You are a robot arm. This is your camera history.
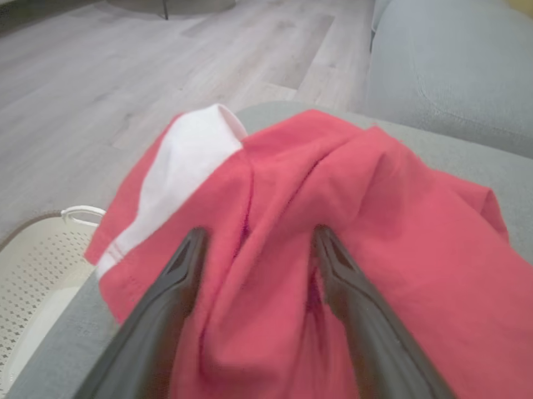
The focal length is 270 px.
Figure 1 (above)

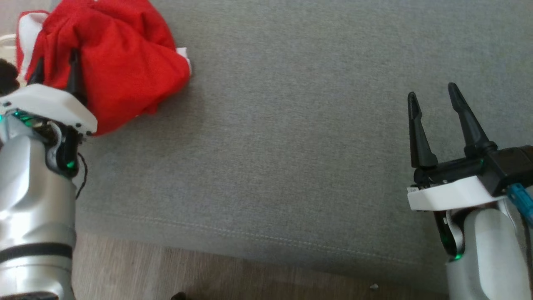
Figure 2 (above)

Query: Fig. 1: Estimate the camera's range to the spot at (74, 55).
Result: 119.1 centimeters.
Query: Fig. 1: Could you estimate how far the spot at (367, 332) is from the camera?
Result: 6.5 centimeters.
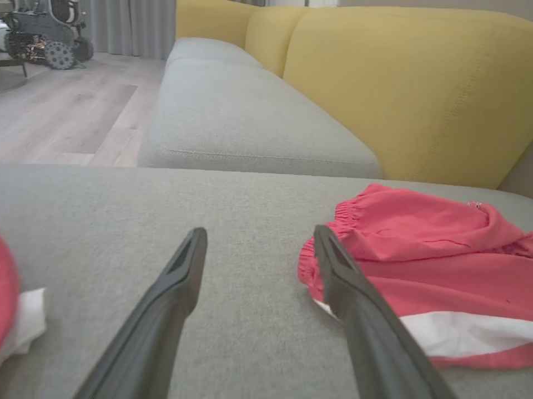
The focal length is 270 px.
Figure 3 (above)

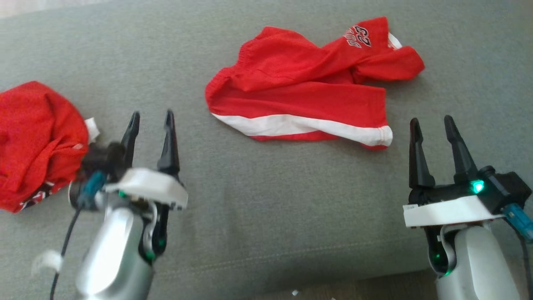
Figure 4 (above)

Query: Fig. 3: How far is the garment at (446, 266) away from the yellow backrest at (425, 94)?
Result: 53.2 centimeters.
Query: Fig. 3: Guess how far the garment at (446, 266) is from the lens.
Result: 22.5 centimeters.
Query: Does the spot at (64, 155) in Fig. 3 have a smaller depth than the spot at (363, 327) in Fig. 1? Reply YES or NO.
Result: NO.
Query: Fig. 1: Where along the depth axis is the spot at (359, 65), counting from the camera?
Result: 138.1 centimeters.
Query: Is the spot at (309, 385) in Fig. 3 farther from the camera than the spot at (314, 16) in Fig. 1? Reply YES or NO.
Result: NO.
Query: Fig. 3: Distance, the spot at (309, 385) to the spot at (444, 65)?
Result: 67.6 centimeters.
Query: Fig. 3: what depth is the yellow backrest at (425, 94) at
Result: 61.9 centimeters.
